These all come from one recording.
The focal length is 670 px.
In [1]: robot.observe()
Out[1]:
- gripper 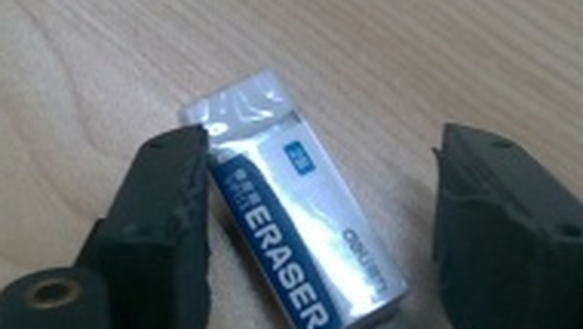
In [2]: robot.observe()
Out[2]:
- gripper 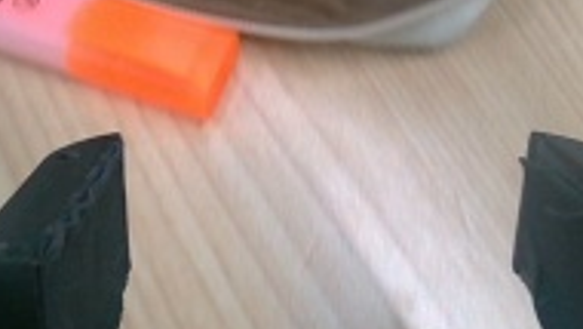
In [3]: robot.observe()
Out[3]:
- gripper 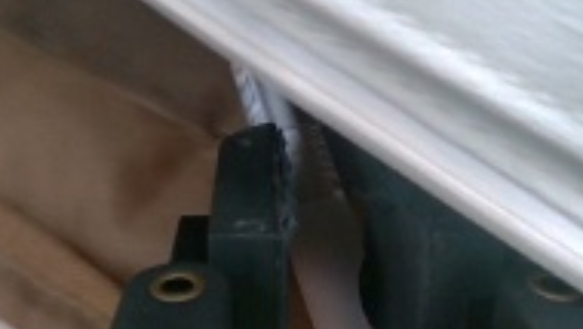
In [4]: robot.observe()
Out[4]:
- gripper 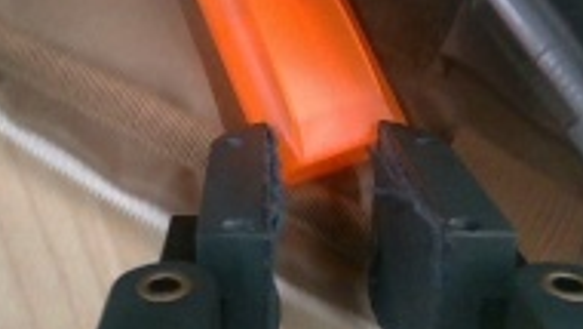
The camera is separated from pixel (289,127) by 3.7 in.
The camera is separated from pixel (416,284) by 3.1 in.
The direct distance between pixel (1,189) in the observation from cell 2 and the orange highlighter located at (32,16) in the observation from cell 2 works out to 1.8 in.
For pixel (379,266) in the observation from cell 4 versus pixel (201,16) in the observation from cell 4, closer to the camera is pixel (379,266) in the observation from cell 4.
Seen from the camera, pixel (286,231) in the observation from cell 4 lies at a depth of 4.4 in.
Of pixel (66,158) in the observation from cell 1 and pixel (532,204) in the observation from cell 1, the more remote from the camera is pixel (66,158) in the observation from cell 1.
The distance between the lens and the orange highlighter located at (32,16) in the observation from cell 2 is 6.8 in.
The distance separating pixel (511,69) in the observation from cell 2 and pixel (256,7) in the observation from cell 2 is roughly 2.8 in.
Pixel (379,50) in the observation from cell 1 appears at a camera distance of 5.0 in.
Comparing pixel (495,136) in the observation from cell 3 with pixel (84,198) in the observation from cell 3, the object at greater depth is pixel (84,198) in the observation from cell 3.
